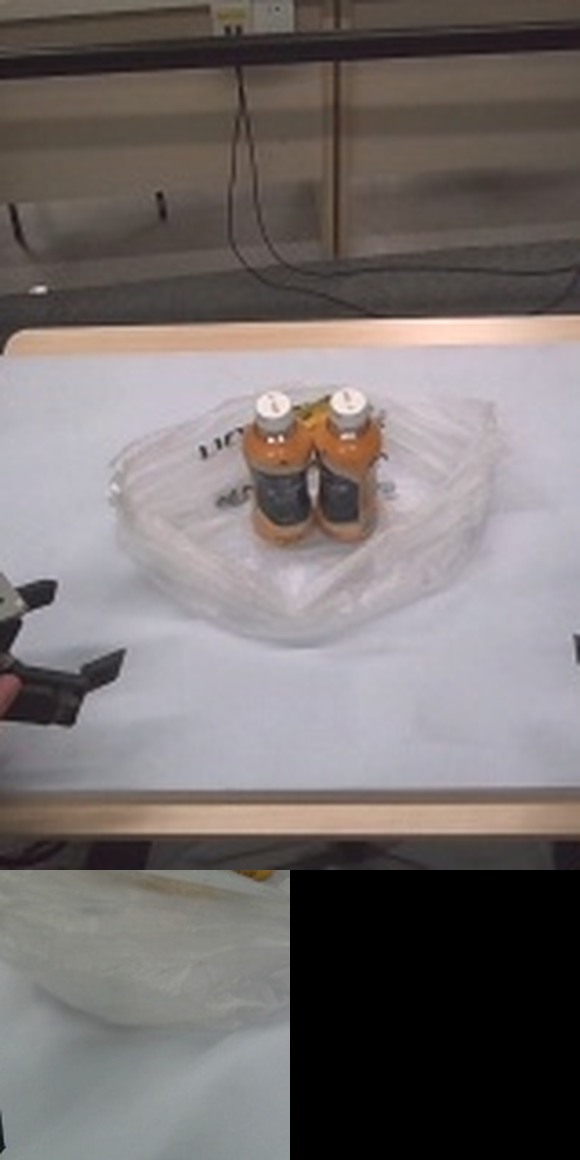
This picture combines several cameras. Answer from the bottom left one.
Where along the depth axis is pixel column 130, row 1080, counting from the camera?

18.9 centimetres

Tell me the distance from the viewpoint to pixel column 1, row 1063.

19.5 centimetres

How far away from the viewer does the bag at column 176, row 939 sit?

25.2 centimetres

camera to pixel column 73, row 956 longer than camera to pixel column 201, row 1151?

yes

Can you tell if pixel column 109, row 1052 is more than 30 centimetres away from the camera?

no

